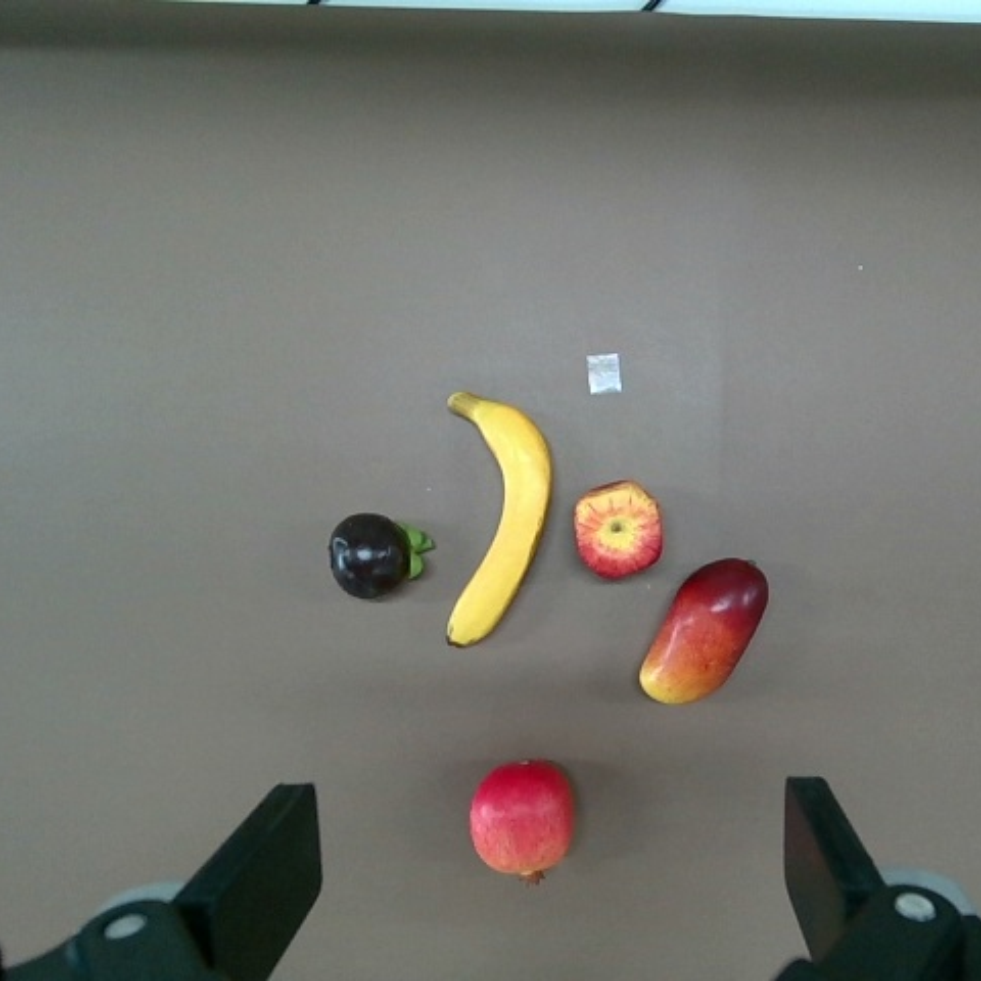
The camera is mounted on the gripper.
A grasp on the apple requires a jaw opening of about 62 millimeters.
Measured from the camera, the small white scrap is 612 millimeters away.
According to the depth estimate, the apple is 555 millimeters from the camera.
